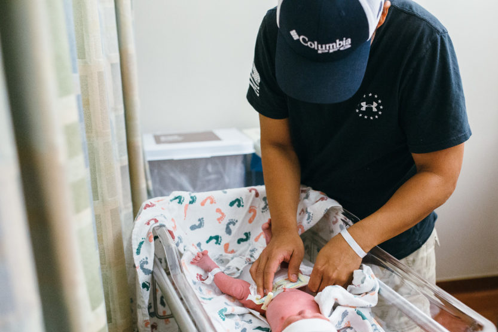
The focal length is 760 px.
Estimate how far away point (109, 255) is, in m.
1.584
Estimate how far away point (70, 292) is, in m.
0.968
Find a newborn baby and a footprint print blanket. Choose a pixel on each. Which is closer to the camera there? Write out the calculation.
Newborn baby: pixel (298, 329), depth ≈ 137.9 cm
Footprint print blanket: pixel (210, 233), depth ≈ 181.5 cm
Compare the depths: 137.9 < 181.5
Closer to the camera: newborn baby
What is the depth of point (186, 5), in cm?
227.5
